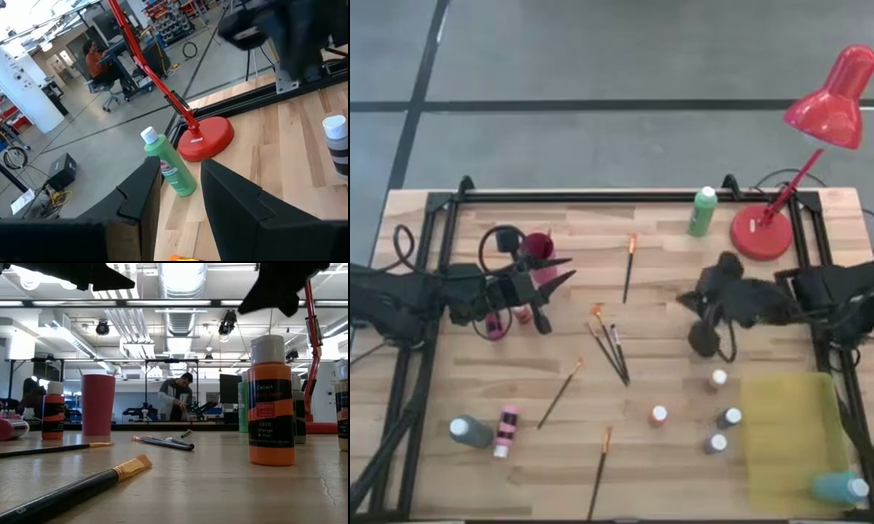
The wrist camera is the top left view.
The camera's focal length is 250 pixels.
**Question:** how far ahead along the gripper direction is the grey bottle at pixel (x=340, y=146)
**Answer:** Close to 20.8 cm.

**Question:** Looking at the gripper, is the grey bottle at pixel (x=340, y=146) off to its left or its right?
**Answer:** Right, as far as I can tell.

